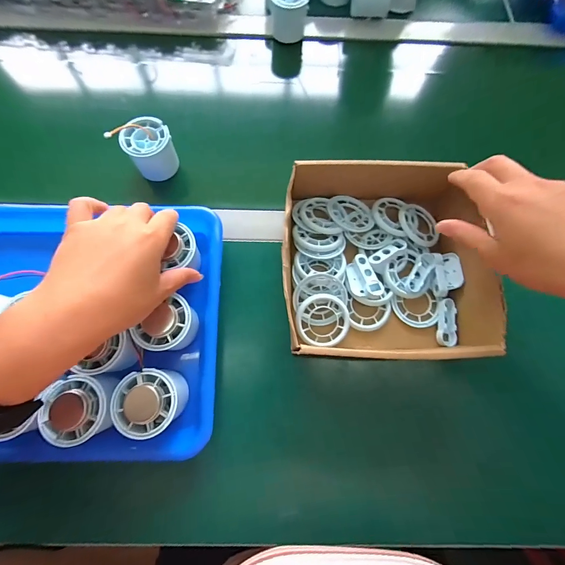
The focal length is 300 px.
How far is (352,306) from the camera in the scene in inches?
13.27

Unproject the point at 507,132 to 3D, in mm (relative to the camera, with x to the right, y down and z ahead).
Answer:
(852, -574, 1144)

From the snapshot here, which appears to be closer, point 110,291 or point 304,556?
point 110,291

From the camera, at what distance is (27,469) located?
0.319m

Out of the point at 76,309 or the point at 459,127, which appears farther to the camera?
the point at 459,127

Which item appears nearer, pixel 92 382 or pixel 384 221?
pixel 92 382

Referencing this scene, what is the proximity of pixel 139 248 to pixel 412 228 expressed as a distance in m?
0.285

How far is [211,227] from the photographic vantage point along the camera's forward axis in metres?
0.339

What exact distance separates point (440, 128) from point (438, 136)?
4.1 cm

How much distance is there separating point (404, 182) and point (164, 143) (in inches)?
11.88

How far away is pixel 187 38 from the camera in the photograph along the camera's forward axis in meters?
0.487

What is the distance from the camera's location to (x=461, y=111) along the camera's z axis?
1.300 metres

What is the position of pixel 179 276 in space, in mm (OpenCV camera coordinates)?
(-96, -6, 280)

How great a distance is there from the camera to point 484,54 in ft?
3.574

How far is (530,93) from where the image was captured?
1.000 metres

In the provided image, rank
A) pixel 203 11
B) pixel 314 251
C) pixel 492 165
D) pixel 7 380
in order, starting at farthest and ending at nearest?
pixel 203 11, pixel 314 251, pixel 492 165, pixel 7 380

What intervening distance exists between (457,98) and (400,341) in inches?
56.03

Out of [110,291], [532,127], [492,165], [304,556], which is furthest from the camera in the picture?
[532,127]

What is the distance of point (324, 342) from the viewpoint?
328mm

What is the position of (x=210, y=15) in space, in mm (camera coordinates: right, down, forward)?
(-110, -410, 446)

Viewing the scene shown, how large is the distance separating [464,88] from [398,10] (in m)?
1.024

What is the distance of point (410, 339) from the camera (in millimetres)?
336

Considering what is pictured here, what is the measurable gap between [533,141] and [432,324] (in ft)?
3.805
